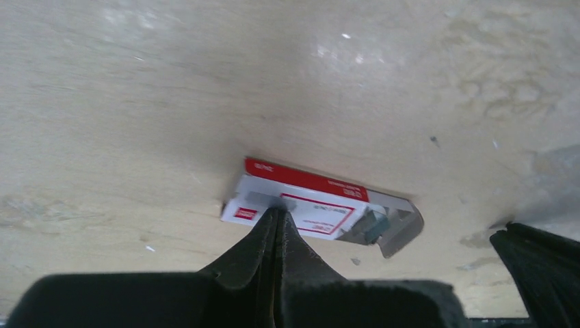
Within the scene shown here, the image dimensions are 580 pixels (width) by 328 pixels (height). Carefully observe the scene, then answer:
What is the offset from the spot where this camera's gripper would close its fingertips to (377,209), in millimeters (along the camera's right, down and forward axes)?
(53, -1, 11)

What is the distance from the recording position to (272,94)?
0.371ft

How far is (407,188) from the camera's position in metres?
0.164

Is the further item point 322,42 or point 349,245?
point 349,245

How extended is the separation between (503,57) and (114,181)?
175 mm

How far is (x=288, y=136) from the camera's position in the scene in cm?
12.9

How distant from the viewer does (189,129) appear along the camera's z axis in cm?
12.2

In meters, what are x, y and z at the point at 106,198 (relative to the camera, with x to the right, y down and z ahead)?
(-0.096, 0.016, 0.149)

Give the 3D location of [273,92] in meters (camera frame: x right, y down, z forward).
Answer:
(-0.008, -0.028, 0.112)

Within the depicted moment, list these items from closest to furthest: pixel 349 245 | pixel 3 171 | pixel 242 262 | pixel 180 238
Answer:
pixel 242 262 < pixel 3 171 < pixel 180 238 < pixel 349 245

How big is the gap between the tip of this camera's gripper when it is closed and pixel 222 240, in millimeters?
60

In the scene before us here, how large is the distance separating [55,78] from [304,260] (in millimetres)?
105

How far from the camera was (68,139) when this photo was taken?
0.393ft

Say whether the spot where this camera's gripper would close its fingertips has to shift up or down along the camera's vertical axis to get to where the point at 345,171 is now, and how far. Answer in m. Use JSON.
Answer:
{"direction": "up", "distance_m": 0.022}

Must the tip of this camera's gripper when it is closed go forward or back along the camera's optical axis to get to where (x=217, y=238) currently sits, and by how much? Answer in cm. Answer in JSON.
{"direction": "forward", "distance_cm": 3.7}

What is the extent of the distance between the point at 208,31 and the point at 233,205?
7.8 centimetres

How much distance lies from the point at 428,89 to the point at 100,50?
11.9 centimetres

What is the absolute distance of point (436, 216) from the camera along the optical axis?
0.619 feet

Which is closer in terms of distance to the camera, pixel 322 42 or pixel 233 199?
pixel 322 42

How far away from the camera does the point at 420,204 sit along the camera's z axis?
6.98 inches

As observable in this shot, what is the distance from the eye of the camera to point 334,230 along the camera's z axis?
166mm

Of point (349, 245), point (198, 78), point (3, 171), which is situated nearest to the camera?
point (198, 78)

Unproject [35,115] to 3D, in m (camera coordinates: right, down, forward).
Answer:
(-0.099, -0.020, 0.111)

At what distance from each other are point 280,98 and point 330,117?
23mm

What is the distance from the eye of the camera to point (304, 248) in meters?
0.093

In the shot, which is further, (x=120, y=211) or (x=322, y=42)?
(x=120, y=211)

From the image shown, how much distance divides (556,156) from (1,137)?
10.21 inches
